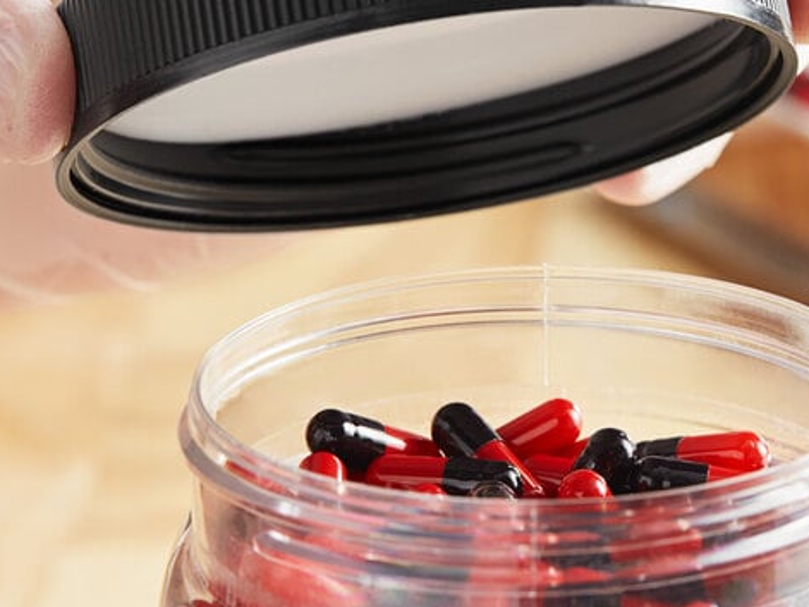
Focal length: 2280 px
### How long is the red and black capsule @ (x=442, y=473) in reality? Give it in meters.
0.020 meters

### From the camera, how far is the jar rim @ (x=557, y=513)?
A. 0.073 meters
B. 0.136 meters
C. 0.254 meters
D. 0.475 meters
C

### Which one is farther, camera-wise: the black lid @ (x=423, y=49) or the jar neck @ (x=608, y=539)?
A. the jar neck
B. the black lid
B

